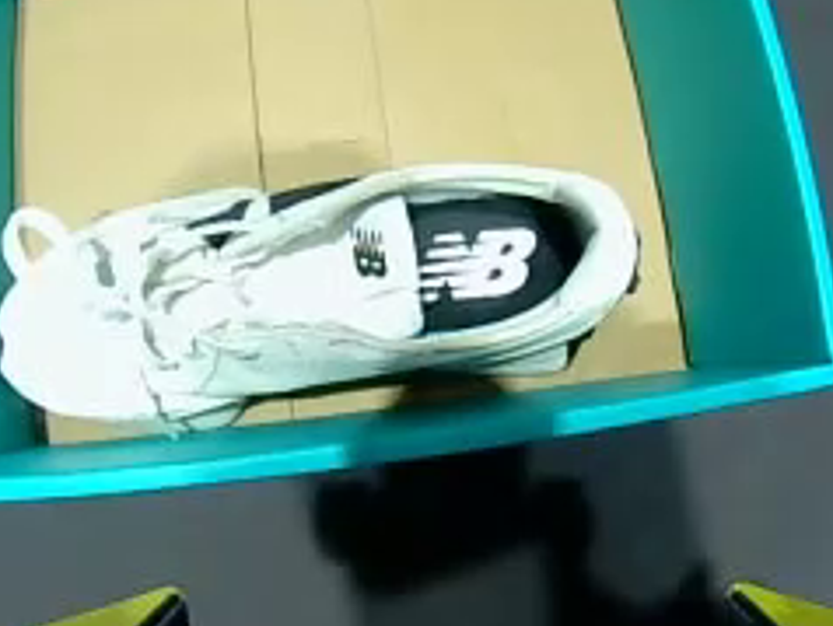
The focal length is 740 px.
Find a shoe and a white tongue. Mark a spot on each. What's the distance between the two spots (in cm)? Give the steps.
Shoe: at (187, 309), depth: about 27.7 cm
White tongue: at (351, 281), depth: about 27.1 cm
Gap across the image: about 6.7 cm
Depth gap = 27.7 - 27.1 = 0.6 cm
Total distance = sqrt(gap across the image^2 + depth gap^2) = sqrt(6.7^2 + 0.6^2) = 6.7 cm
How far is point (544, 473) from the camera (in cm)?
38.1
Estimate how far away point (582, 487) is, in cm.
38.2
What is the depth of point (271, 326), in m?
0.268
